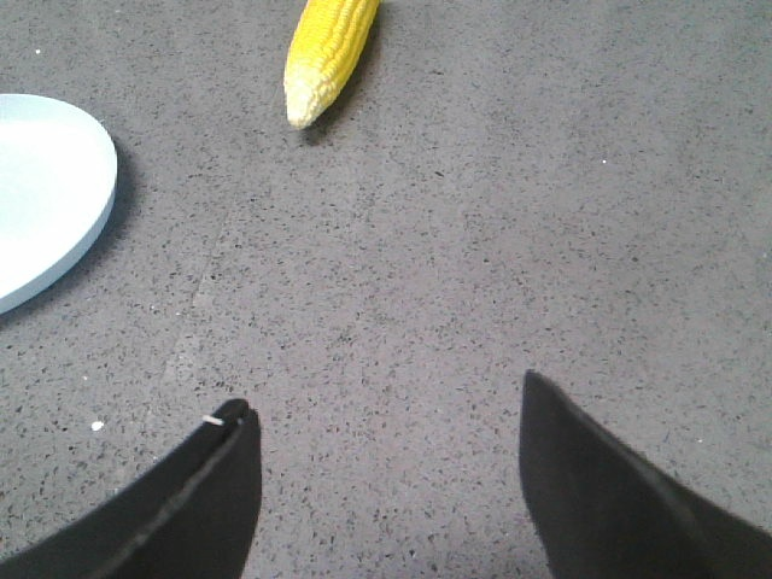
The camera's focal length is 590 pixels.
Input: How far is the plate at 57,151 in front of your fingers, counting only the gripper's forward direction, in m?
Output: 0.28
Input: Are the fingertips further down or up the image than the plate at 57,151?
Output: down
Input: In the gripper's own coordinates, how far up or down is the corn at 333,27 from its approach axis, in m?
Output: up 0.09
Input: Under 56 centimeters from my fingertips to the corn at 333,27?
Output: yep
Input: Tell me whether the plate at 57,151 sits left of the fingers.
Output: yep
